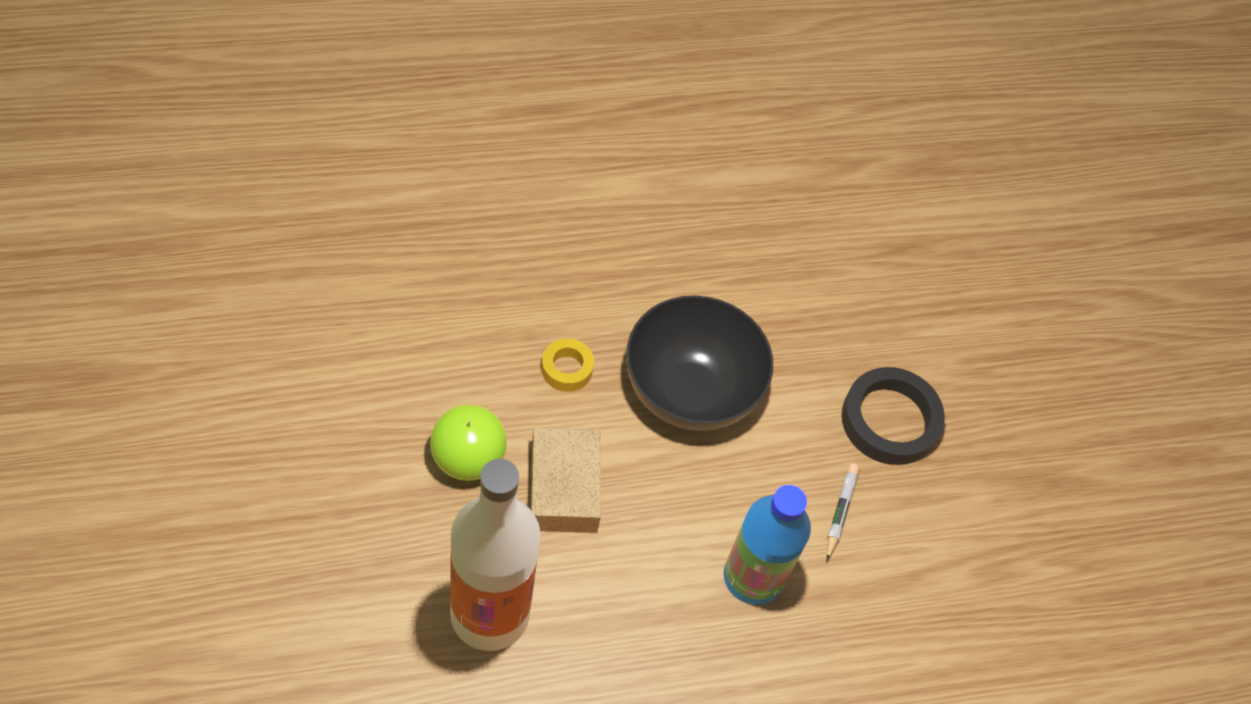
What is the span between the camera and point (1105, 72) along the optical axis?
1.832m

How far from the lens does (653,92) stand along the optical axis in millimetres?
1733

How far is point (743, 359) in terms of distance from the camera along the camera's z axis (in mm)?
1520

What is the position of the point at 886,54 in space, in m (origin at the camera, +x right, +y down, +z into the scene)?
(0.331, -0.377, 1.807)

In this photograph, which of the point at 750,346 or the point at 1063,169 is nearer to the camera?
the point at 750,346

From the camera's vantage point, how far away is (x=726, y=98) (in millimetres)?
1740

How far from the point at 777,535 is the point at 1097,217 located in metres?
0.682

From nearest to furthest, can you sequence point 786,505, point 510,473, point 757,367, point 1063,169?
point 510,473 < point 786,505 < point 757,367 < point 1063,169

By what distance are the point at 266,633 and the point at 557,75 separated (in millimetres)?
761

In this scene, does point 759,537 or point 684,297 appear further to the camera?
point 684,297

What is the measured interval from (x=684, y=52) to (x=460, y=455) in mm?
652

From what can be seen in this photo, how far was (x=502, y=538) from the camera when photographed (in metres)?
1.169

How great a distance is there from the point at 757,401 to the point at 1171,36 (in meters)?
0.864

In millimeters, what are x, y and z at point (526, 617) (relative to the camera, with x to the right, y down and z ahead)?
(-93, 249, 1336)

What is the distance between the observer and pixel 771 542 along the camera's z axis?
1.293 metres

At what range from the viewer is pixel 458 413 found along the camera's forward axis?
1.405m

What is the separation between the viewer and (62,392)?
1.443 metres
